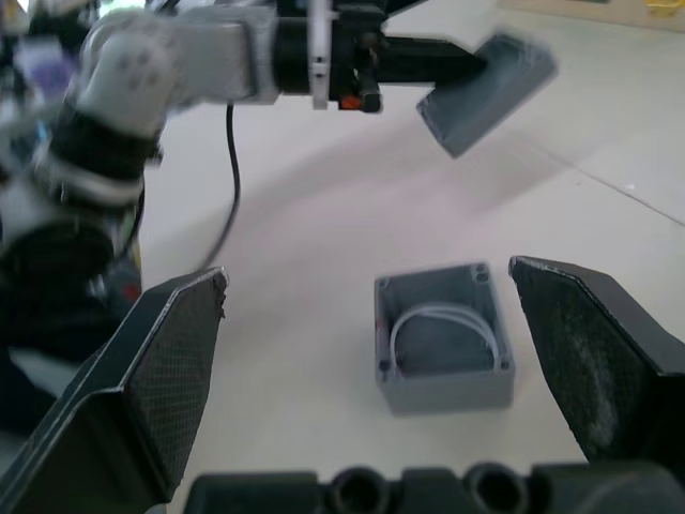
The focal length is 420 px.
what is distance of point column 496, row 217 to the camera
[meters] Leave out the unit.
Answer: 0.333
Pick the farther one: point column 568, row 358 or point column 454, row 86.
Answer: point column 454, row 86
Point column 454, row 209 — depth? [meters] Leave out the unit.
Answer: 0.352
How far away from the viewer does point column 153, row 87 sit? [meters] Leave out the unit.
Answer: 0.249
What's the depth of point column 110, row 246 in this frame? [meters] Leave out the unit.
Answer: 0.285
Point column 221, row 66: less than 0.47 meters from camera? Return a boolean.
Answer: true
